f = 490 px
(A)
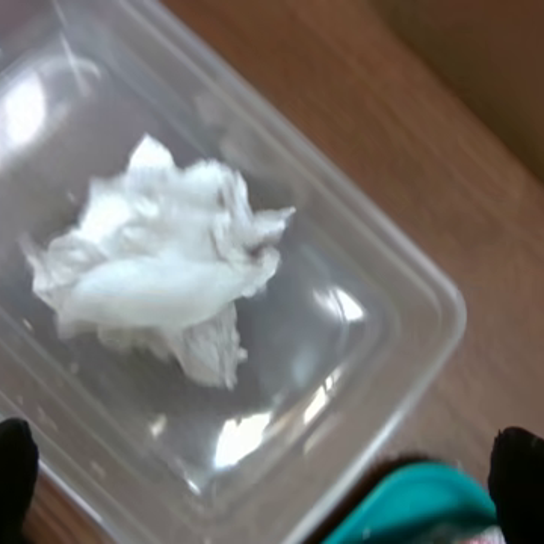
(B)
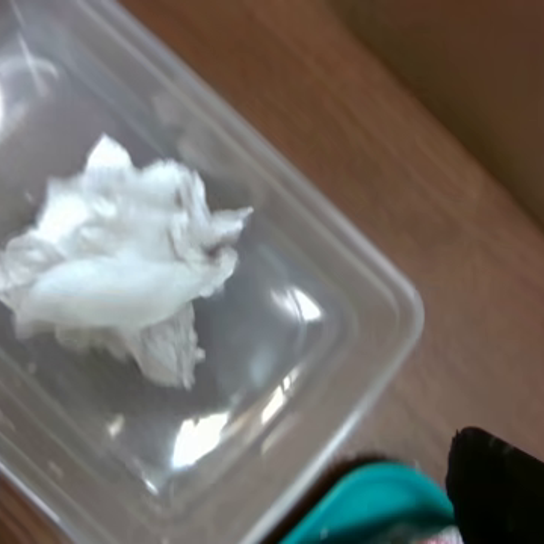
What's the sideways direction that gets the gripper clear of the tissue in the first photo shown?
Right.
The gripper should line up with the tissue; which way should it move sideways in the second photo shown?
Left.
